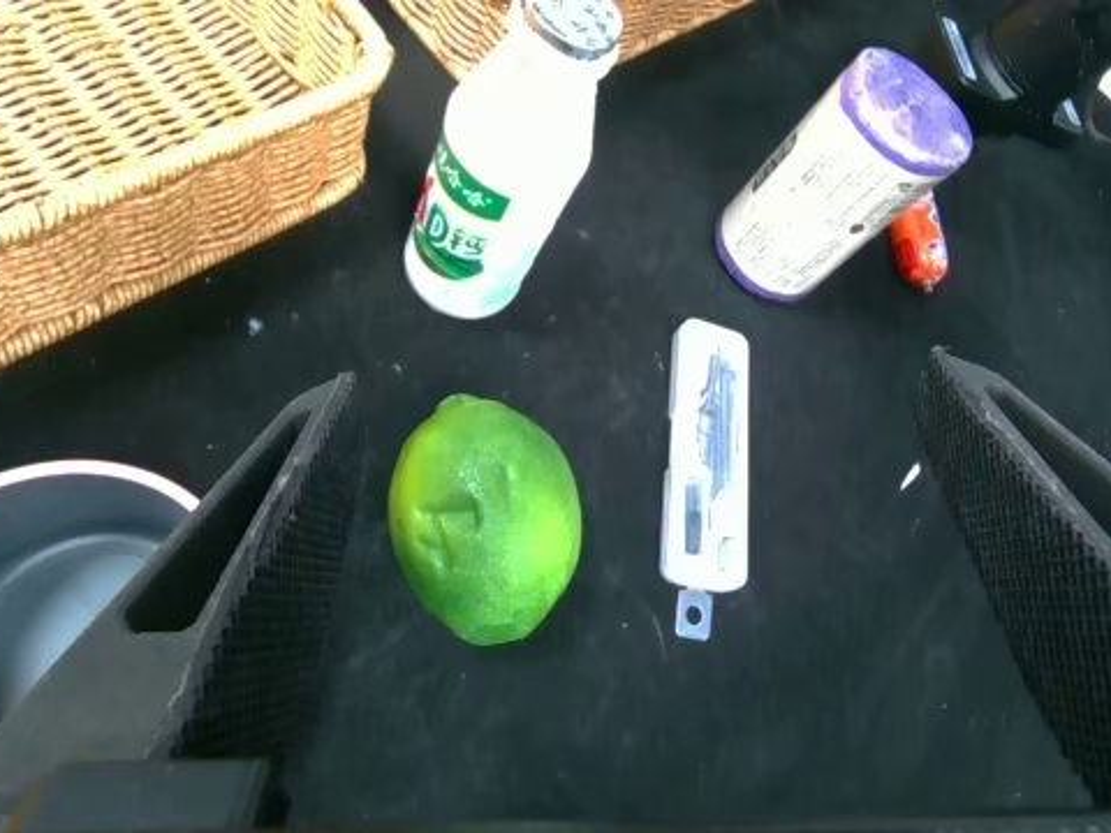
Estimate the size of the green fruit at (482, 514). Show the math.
Actual span ≈ 7.2 cm
Edges: (407, 439), (561, 593)
Apparent span = √((561 − 407)² + (593 − 439)²) = 218 px
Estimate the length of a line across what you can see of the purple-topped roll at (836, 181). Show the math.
Actual span ≈ 6.0 cm
Edges: (789, 134), (882, 227)
Apparent span = √((882 − 789)² + (227 − 134)²) = 132 px
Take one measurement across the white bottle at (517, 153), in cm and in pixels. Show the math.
Actual span ≈ 4.8 cm
Edges: (442, 130), (581, 173)
Apparent span = √((581 − 442)² + (173 − 130)²) = 145 px
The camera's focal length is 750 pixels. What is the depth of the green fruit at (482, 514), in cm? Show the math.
Distance = focal length × actual span ÷ apparent span = 750 × 7.2 ÷ 218 = 24.8 cm
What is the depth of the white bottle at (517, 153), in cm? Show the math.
Distance = focal length × actual span ÷ apparent span = 750 × 4.8 ÷ 145 = 24.8 cm
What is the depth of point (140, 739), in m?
0.063
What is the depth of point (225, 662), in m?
0.072
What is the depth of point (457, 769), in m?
0.255
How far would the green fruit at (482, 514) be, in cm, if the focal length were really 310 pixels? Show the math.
Distance = focal length × actual span ÷ apparent span = 310 × 7.2 ÷ 218 = 10.2 cm
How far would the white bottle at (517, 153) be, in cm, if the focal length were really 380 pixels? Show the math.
Distance = focal length × actual span ÷ apparent span = 380 × 4.8 ÷ 145 = 12.6 cm
